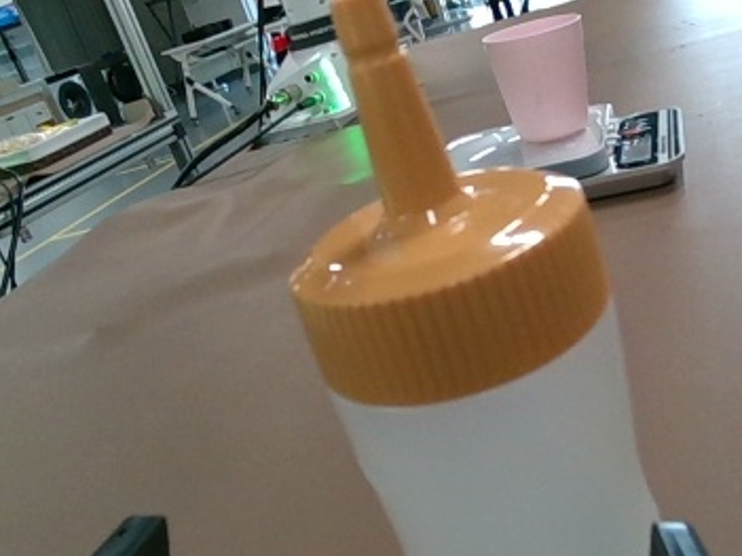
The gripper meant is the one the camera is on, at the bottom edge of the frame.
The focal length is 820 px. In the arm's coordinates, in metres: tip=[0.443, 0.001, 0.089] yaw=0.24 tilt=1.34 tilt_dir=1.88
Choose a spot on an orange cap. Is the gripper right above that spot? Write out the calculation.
Orange cap: at (461, 280)
Spot straight below the gripper: (416, 538)
Gap right in the image ≈ 0.029 m
Gap up in the image ≈ -0.025 m (as if seen from straight overhead; perspective puts the point's pixel above the landing spot)
Image right, in the arm's axes = (cos(yaw), sin(yaw)) = (cos(0.24), sin(0.24)) = (0.971, 0.238)
Image up, in the arm's axes = (-sin(yaw), cos(yaw)) = (-0.238, 0.971)
Move = gap right × image right + gap up × image up = 0.029 × (0.971, 0.238) + (-0.025) × (-0.238, 0.971) = (0.034, -0.017) m
New position = tip + move = (0.443, 0.001) + (0.034, -0.017) = (0.477, -0.016) m
Length of the move = √(0.034² + (-0.017)²) = 0.038 m
Lined up (within 0.02 m)? 0.038 ≥ 0.02, so no
